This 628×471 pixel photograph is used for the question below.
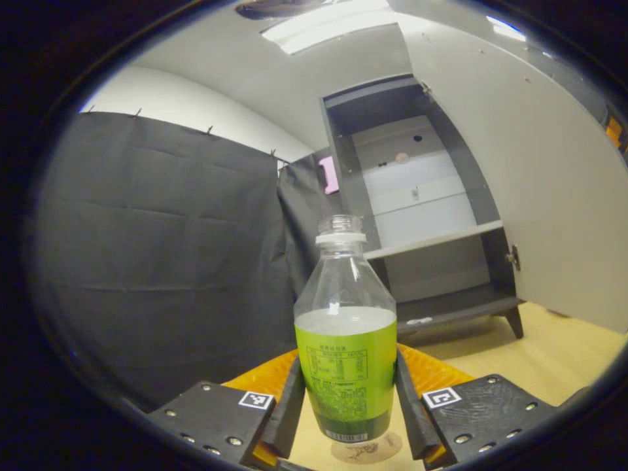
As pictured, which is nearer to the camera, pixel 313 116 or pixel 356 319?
pixel 356 319

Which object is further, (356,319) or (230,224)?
(230,224)

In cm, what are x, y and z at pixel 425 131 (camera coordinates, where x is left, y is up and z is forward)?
(-45.6, 51.0, 69.6)

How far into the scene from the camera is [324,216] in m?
1.32

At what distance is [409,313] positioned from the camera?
0.53m

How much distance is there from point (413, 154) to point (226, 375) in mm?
1452

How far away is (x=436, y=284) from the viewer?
64.9 cm

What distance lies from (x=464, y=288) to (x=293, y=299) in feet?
3.11

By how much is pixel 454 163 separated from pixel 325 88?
2.36m

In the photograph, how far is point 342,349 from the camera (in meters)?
0.09

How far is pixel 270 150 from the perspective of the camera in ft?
5.67

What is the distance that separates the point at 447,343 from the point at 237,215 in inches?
48.67

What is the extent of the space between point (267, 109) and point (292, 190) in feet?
6.31

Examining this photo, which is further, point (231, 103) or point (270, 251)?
point (231, 103)

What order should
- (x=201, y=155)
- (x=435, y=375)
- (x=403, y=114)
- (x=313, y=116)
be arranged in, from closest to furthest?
1. (x=435, y=375)
2. (x=403, y=114)
3. (x=201, y=155)
4. (x=313, y=116)

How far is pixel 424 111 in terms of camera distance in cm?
66.3

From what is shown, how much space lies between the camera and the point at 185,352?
68.0cm

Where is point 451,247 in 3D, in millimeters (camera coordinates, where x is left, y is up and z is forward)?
(-488, -49, 633)

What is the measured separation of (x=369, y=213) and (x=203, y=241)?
0.82 m

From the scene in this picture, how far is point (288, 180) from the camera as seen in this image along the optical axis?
1580mm

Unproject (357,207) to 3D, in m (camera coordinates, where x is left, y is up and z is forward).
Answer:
(-0.122, 0.092, 0.580)

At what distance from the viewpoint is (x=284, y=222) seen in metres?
1.44

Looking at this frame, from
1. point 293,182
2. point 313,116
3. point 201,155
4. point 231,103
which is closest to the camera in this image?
point 201,155
